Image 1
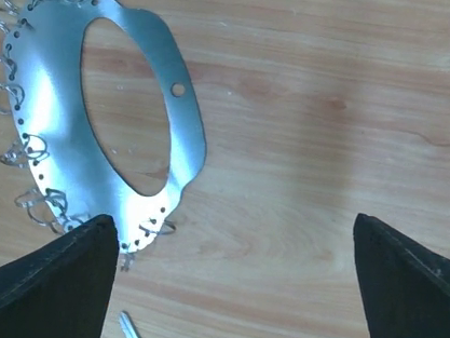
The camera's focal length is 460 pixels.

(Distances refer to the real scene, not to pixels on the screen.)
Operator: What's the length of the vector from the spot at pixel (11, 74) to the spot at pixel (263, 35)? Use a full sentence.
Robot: The estimated distance from the spot at pixel (263, 35) to the spot at pixel (11, 74) is 16.3 cm.
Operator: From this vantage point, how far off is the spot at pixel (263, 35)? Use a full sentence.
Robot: The spot at pixel (263, 35) sits 26.9 cm from the camera.
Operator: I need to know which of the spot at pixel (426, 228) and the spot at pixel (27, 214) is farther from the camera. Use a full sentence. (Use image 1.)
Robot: Between the spot at pixel (426, 228) and the spot at pixel (27, 214), the more distant from the lens is the spot at pixel (27, 214).
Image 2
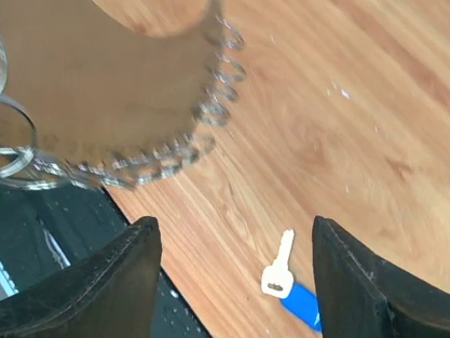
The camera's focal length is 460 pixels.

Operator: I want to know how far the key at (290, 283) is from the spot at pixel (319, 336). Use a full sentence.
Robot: The spot at pixel (319, 336) lies at a distance from the key at (290, 283) of about 4.5 cm.
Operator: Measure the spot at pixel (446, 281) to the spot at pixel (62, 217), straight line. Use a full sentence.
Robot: The estimated distance from the spot at pixel (62, 217) to the spot at pixel (446, 281) is 32.4 cm.
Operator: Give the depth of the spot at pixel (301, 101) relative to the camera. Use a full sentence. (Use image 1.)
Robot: The estimated depth of the spot at pixel (301, 101) from the camera is 26.9 cm.
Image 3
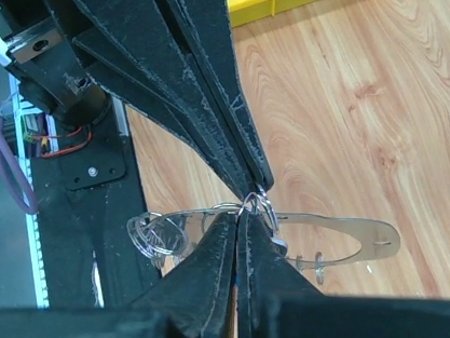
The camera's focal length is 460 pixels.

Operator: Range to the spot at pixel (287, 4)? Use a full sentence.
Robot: Measured from the camera, the spot at pixel (287, 4) is 57.5 cm away.
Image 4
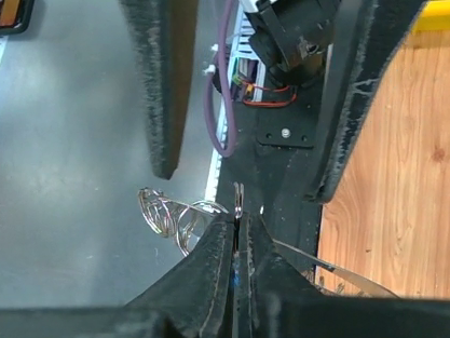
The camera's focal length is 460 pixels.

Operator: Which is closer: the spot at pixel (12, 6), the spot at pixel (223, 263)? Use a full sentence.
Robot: Of the spot at pixel (12, 6) and the spot at pixel (223, 263), the lower depth value goes to the spot at pixel (223, 263).
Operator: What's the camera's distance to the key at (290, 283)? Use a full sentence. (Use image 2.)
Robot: The camera depth at the key at (290, 283) is 36.4 cm.
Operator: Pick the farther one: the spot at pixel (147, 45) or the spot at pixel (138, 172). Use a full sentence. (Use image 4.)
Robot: Between the spot at pixel (147, 45) and the spot at pixel (138, 172), the more distant from the lens is the spot at pixel (138, 172).
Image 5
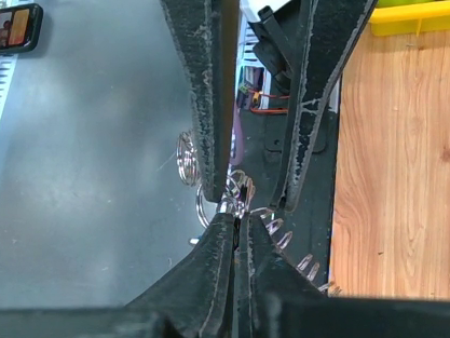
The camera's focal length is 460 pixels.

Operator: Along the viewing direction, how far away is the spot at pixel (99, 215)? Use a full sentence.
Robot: The distance from the camera to the spot at pixel (99, 215) comes out to 57.3 cm.
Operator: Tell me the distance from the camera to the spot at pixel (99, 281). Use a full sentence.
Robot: The camera sees the spot at pixel (99, 281) at a depth of 54.8 cm.
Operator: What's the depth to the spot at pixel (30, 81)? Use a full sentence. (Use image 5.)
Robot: Relative to the camera, the spot at pixel (30, 81) sits at a depth of 66.9 cm.
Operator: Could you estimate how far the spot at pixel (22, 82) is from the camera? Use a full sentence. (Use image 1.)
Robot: The camera is separated from the spot at pixel (22, 82) by 30.0 cm.
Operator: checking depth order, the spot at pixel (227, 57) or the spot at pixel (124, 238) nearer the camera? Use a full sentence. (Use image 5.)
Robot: When the spot at pixel (227, 57) and the spot at pixel (124, 238) are compared by distance to the camera, the closer is the spot at pixel (227, 57).
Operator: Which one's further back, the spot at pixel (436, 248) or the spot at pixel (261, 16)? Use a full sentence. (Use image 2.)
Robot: Between the spot at pixel (436, 248) and the spot at pixel (261, 16), the object deeper in the scene is the spot at pixel (261, 16).
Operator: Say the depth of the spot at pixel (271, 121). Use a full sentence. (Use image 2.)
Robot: The range from the camera to the spot at pixel (271, 121) is 39.0 cm.
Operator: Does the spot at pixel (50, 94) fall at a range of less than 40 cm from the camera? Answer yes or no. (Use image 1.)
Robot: Yes.
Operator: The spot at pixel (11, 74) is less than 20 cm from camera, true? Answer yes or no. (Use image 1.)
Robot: No.
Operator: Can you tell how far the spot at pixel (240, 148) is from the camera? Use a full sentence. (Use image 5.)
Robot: The spot at pixel (240, 148) appears at a camera distance of 54.4 cm.
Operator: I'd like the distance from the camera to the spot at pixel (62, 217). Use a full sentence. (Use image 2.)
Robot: The spot at pixel (62, 217) appears at a camera distance of 42.1 cm.
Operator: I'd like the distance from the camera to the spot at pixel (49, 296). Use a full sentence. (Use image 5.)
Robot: Measured from the camera, the spot at pixel (49, 296) is 56.0 cm away.
